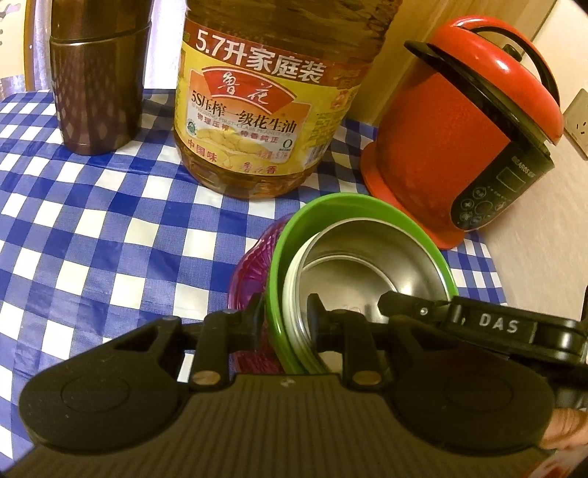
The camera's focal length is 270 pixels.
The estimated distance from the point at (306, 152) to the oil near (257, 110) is 3 in.
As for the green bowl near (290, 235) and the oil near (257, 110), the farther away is the oil.
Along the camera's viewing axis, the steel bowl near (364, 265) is 8 in out.
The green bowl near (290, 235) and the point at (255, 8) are 6 in apart.
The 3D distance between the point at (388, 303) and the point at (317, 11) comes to 8 in.
